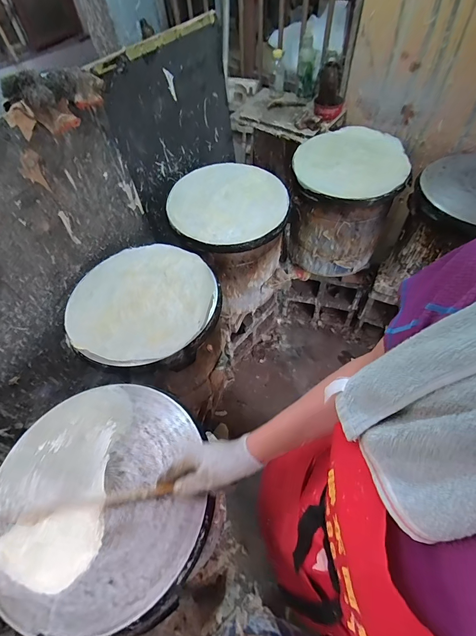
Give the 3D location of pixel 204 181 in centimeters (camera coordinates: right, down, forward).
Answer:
(-11.7, -47.0, 110.3)

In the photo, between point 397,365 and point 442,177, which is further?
point 442,177

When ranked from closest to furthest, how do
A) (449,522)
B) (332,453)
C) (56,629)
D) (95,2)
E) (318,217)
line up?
(449,522), (332,453), (56,629), (318,217), (95,2)

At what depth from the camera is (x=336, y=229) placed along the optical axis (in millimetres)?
1228

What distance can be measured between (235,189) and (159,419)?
81.2 cm

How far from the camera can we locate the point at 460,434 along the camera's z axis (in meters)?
0.203

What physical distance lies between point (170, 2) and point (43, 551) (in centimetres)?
261.6

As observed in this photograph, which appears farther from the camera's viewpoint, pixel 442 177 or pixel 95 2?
pixel 95 2

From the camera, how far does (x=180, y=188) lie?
1080mm

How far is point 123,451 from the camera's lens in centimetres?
59.3

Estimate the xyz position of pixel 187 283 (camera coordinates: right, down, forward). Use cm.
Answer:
(-13.5, -9.1, 85.4)

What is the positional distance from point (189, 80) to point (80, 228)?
2.315 ft

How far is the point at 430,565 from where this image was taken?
0.767 ft

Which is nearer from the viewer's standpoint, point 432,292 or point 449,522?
point 449,522

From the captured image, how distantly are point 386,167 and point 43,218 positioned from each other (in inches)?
43.40

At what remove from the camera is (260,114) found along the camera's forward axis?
158.9cm

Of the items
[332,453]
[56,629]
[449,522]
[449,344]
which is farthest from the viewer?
[56,629]

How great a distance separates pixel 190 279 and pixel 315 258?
28.18 inches

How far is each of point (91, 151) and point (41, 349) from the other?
23.38 inches

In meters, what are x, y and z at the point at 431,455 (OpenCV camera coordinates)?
(0.137, 0.097, 0.226)

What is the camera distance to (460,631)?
0.210 meters

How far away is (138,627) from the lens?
472 millimetres

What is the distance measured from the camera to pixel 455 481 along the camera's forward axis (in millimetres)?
202
